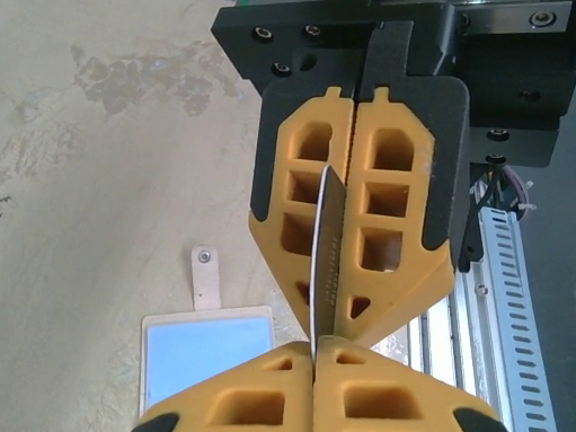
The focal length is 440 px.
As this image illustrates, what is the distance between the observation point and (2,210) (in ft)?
1.29

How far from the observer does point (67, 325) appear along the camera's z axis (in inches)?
13.91

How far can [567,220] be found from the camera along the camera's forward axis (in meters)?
0.49

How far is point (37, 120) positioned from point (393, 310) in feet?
1.50

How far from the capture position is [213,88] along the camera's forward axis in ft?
1.67

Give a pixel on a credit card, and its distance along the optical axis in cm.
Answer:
[324, 239], 9.5 cm

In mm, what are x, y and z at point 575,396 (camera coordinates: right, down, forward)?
(258, 162, 386)

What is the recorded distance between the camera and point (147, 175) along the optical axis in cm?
43.5

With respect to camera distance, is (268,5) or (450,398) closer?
(450,398)

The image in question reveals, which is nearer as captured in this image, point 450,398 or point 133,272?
point 450,398

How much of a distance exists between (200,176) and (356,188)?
0.35 metres

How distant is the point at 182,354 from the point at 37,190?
8.05 inches

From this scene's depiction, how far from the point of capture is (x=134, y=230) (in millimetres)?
403

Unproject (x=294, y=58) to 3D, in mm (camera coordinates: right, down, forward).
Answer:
(2, -46, 126)

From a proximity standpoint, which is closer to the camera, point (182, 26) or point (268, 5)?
point (268, 5)

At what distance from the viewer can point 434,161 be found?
0.10m

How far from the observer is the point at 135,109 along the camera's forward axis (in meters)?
0.47

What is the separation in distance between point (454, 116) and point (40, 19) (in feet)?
1.90
